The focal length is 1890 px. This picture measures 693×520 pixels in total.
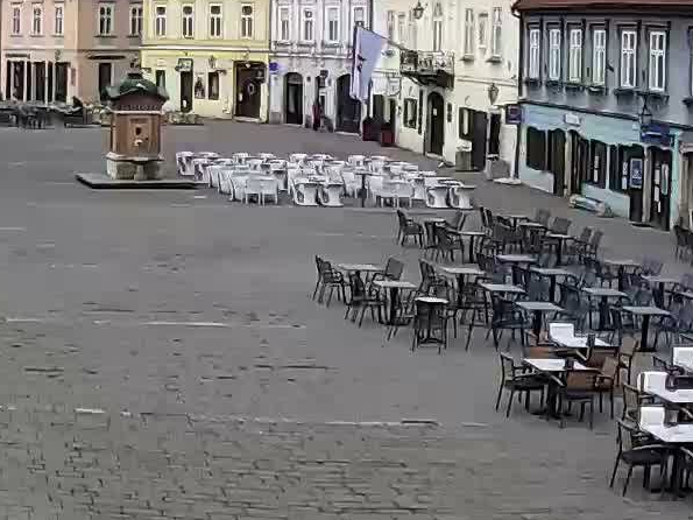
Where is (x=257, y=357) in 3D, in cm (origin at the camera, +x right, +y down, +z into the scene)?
(-124, 136, 2628)

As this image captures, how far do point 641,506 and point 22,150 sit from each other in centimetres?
5037

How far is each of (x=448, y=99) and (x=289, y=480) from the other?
146 feet

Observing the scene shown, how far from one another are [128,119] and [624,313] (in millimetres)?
26401

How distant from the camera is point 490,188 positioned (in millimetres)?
53945

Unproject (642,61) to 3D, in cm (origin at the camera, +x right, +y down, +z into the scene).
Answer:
(706, -475, 4563)

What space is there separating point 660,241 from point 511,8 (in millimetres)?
15388

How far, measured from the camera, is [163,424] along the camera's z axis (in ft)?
70.9

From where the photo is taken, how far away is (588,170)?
49.4 metres

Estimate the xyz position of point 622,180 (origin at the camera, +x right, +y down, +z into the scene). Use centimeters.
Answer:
(679, -197, 4701)

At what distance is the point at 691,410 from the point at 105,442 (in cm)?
632

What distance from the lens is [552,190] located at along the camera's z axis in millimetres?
51957

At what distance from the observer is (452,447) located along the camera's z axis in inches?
830

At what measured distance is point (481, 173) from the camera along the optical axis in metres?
59.0

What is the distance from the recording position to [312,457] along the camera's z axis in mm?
20233

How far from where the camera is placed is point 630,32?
4647 cm

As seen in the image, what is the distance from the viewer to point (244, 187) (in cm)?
4931
